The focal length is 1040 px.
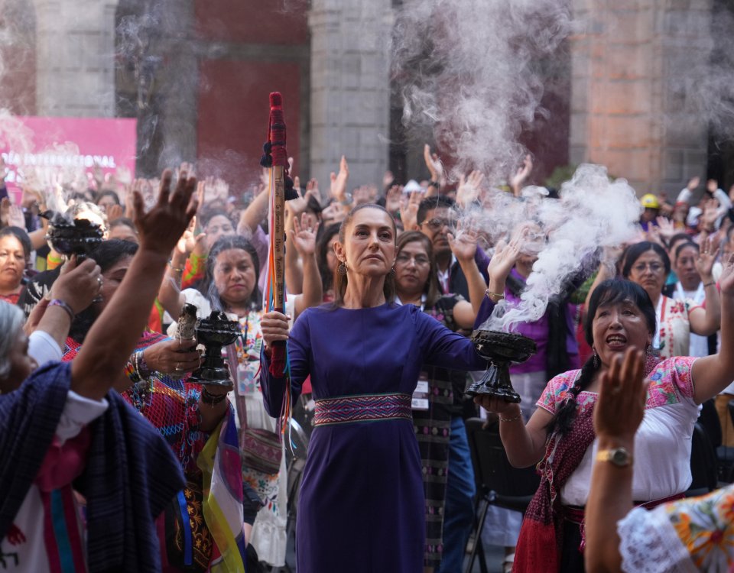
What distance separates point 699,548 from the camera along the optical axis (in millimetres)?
2068

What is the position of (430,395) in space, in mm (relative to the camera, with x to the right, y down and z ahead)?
(317, 541, 5148)

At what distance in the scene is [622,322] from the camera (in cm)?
343

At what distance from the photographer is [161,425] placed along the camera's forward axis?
3.35m

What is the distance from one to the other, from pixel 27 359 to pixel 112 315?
29 centimetres

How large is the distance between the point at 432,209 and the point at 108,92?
881 cm

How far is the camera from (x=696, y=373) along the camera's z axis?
3.25m

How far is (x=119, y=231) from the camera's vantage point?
645 centimetres

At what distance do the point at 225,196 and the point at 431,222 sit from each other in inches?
161

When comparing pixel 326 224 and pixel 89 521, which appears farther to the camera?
pixel 326 224

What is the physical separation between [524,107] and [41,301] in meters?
6.71

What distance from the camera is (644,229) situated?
10.6 metres

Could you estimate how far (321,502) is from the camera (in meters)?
3.67

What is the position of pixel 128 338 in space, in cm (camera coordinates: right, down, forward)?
(-54, 12, 235)

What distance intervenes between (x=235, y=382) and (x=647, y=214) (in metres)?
7.72

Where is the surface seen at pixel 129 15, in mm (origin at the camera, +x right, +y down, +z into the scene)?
(-3138, -3583, 13711)

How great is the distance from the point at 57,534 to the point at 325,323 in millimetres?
1685

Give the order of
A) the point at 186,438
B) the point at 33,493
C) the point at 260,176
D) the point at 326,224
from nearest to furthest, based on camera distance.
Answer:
the point at 33,493 → the point at 186,438 → the point at 326,224 → the point at 260,176

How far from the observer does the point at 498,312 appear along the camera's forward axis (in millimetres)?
3902

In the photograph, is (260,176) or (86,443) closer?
(86,443)

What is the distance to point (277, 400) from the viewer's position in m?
3.64

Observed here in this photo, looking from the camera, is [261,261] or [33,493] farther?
[261,261]

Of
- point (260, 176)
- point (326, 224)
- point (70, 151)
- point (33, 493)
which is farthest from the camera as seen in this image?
point (260, 176)
